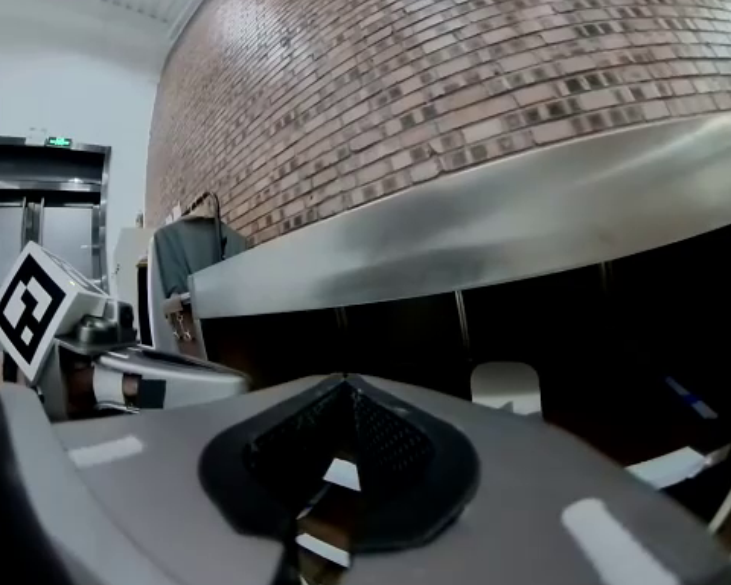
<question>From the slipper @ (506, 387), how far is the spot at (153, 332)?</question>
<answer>104.8 centimetres</answer>
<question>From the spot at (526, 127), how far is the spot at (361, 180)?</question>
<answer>53.3 centimetres</answer>
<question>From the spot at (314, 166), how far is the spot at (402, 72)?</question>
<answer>48.1 centimetres</answer>
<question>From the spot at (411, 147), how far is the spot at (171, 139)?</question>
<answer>259.9 centimetres</answer>
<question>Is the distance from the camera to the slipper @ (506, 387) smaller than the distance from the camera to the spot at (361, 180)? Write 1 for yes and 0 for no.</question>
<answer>1</answer>
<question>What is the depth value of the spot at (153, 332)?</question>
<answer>65.6 centimetres</answer>
